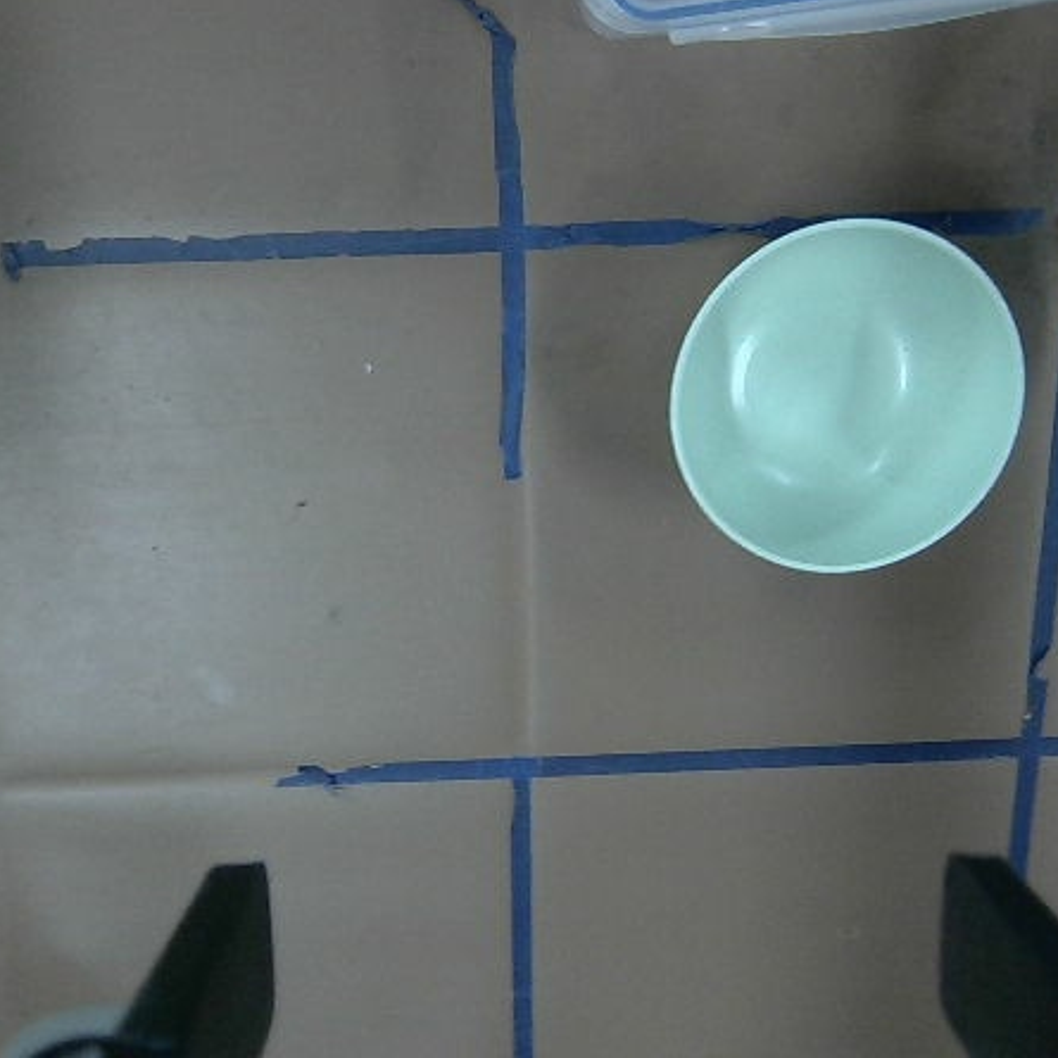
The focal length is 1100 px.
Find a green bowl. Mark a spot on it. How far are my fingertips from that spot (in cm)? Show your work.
Where the fingertips would meet: at (602, 893), depth ≈ 16.0 cm
Green bowl: at (849, 381), depth ≈ 46.1 cm
Ahead = object depth - fingertip depth = 46.1 - 16.0 = 30.1 cm
Right of the fingertips ≈ 12.4 cm
Down from the fingertips ≈ -10.1 cm
Distance = √(ahead² + right² + down²) = √(30.1² + 12.4² + (-10.1)²) = 34.1 cm
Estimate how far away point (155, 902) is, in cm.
52.1
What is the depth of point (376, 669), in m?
0.494
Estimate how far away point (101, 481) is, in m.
0.470
